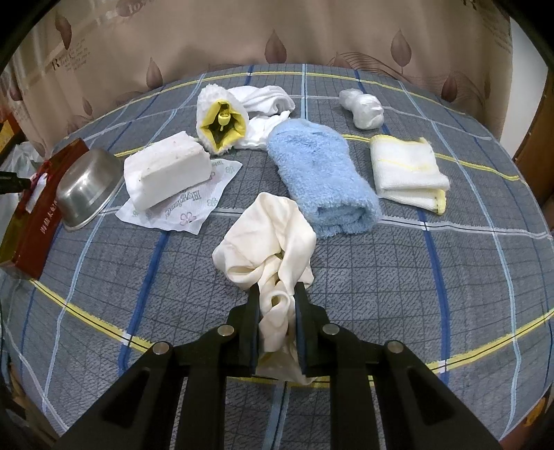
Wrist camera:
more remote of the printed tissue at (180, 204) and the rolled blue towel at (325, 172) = the printed tissue
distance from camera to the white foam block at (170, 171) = 140 millimetres
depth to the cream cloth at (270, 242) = 110 millimetres
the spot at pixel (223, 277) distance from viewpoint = 132 millimetres
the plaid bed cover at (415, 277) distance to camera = 121 millimetres
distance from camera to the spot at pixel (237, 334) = 77 millimetres
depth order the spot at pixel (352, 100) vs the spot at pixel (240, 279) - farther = the spot at pixel (352, 100)
